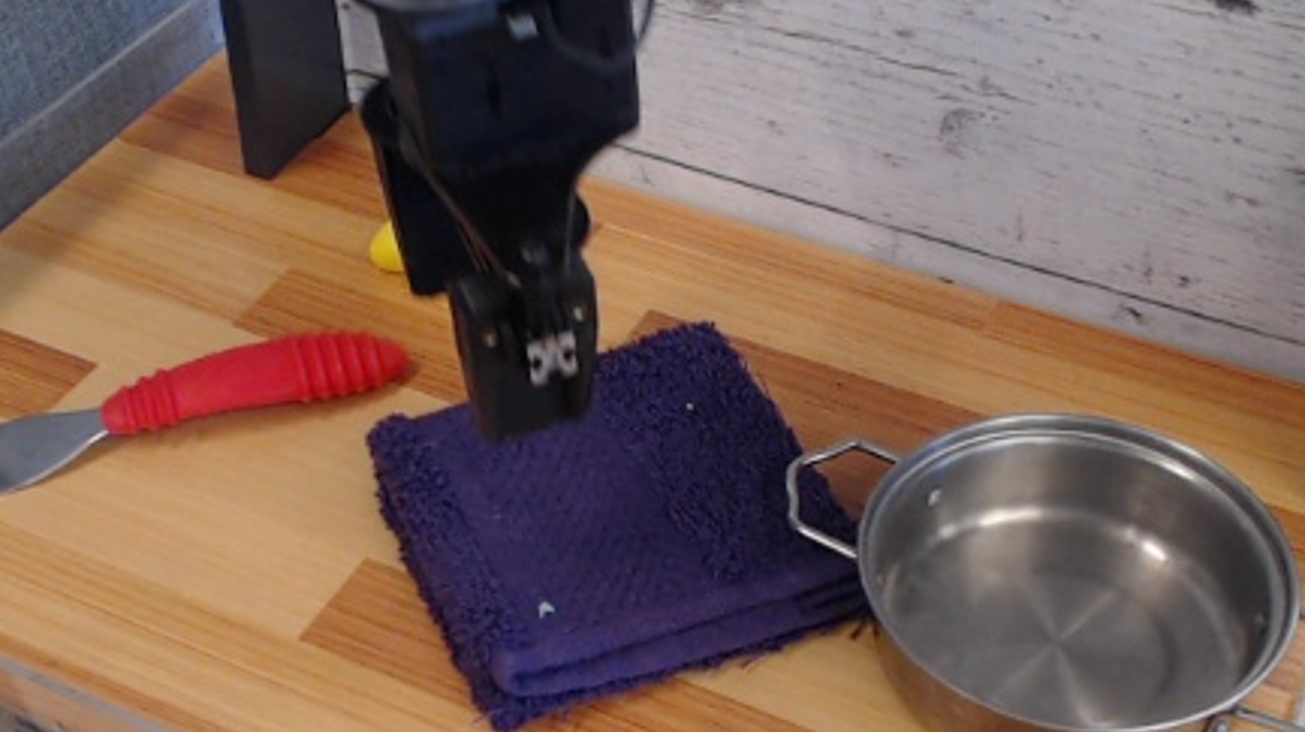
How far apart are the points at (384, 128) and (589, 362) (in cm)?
7.4
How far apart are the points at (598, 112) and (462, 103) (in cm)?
3.1
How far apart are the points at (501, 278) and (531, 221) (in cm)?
1.6
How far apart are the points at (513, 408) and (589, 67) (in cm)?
7.5
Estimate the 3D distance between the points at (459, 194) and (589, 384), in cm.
5.8
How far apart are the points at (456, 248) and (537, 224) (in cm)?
8.7
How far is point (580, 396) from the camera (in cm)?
41.7
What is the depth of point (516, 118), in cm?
37.9
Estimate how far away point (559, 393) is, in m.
0.41
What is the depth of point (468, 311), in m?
0.39
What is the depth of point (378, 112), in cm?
42.0
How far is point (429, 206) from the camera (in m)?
0.44
